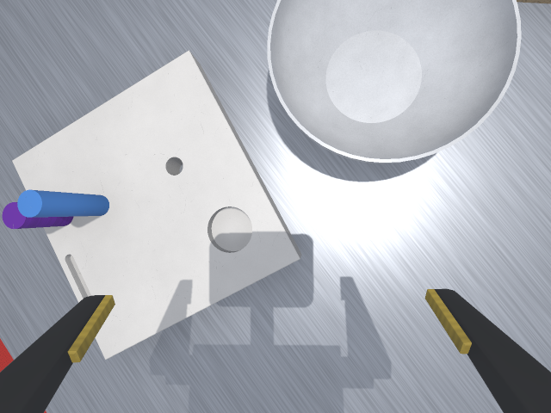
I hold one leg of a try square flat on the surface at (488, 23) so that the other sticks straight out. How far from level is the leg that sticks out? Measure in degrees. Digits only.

23

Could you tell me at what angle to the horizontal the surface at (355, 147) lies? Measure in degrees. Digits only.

51

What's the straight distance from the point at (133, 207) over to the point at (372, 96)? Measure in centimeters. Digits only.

20

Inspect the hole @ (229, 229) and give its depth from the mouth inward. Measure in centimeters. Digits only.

1

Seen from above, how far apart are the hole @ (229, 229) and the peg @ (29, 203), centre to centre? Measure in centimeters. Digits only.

11

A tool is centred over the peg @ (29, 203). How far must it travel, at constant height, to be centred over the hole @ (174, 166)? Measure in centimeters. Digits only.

7

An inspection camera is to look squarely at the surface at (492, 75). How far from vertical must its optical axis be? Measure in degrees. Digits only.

69

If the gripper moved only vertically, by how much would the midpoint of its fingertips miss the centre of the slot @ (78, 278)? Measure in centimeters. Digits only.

17

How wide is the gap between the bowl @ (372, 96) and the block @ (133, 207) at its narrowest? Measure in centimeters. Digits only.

5

